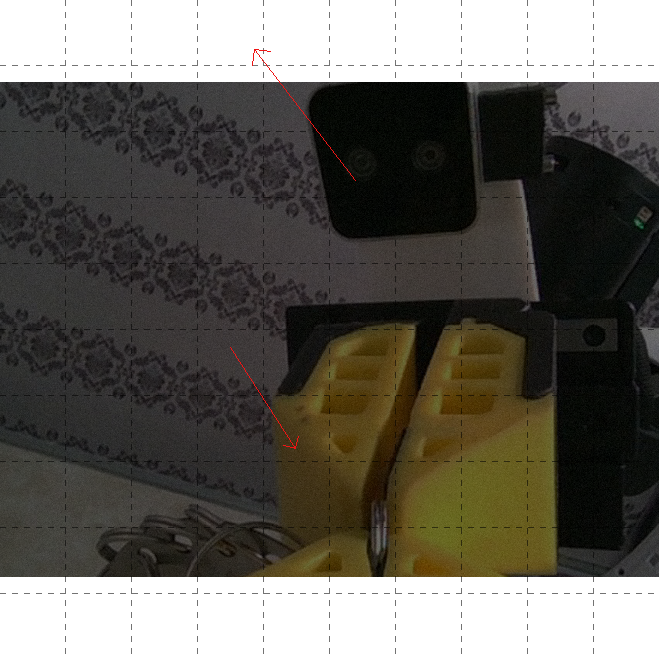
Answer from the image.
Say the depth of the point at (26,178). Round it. 64 centimeters
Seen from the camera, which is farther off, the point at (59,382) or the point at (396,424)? The point at (59,382)
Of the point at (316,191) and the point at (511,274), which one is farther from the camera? The point at (316,191)
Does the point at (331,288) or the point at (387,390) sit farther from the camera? The point at (331,288)
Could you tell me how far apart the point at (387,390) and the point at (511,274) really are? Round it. 7 centimeters
